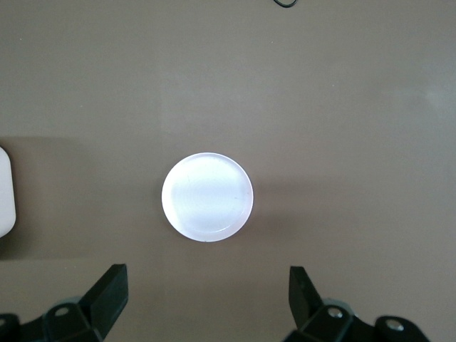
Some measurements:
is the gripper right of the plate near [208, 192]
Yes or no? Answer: Yes.
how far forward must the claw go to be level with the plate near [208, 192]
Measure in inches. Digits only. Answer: 16.1
